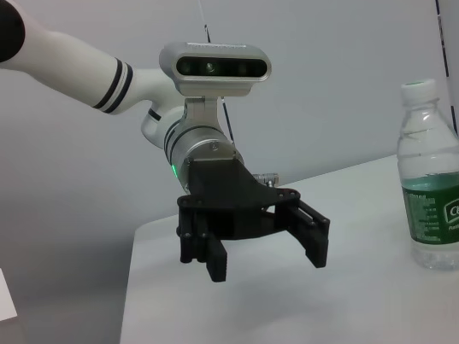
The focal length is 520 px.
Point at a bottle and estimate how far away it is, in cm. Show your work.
Position in the image: (438, 187)
Endpoints: (418, 82), (447, 269)
Size in the image = sqrt((447 - 418)^2 + (269 - 82)^2) = 189 px
Real size: about 17.6 cm
Depth = focal length * real size / size in the image = 520 * 17.6 / 189 = 48.4 cm
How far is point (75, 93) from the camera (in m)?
0.490
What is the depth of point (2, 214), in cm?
82.4
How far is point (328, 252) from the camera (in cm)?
58.8
